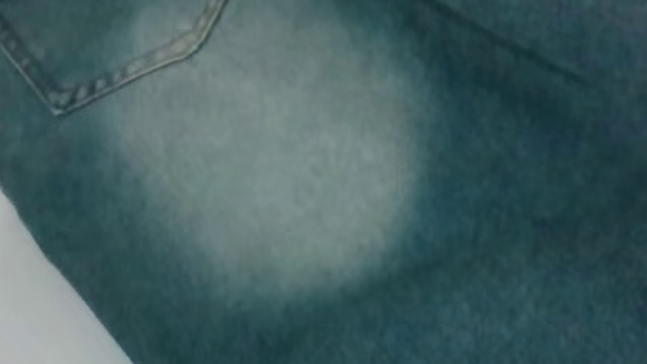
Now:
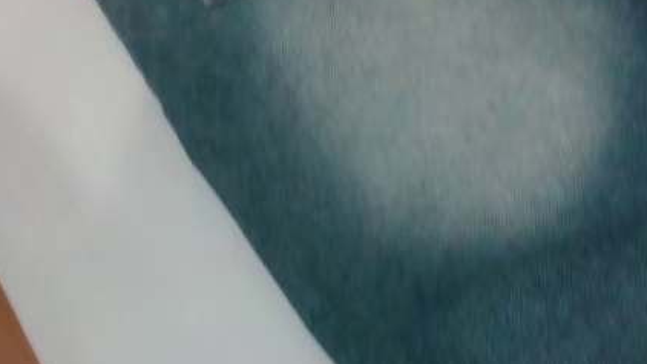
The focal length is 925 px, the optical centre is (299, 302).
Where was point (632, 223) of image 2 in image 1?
[446, 255]
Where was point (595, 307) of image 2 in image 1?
[420, 336]
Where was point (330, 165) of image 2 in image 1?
[175, 243]
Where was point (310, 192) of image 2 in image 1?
[157, 270]
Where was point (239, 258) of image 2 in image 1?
[95, 343]
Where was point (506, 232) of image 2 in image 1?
[337, 280]
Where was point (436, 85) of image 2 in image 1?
[266, 159]
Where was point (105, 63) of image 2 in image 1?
out of view
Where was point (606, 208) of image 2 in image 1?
[422, 245]
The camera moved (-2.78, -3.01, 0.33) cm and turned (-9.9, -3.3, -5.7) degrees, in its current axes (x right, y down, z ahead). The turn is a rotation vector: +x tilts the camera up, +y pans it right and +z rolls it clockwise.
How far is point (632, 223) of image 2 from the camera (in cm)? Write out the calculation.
In image 1: (446, 255)
Lens distortion: small
Corrected for the turn = (446, 255) rotated by (9.9, 3.3, 5.7) degrees = (517, 109)
Parallax in x = 517 - 632 = -115 px
Pixels from centre = 517 - 299 = 218 px
Depth = (focal length · move right - pixels from centre · move ahead) / parallax = (925 · (-2.78) - 218 · 0.33) / (-115) = (-2571.5 - 71.94) / (-115) = -2643.44 / (-115) = 23.0 cm
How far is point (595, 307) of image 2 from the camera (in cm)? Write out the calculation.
In image 1: (420, 336)
Lens distortion: small
Corrected for the turn = (420, 336) rotated by (9.9, 3.3, 5.7) degrees = (480, 190)
Parallax in y = 190 - 307 = -117 px
Pixels from centre = 190 - 302 = -112 px
Depth = (focal length · move down - pixels from centre · move ahead) / parallax = (925 · (-3.01) - (-112) · 0.33) / (-117) = (-2784.25 - (-36.96)) / (-117) = -2747.29 / (-117) = 23.5 cm
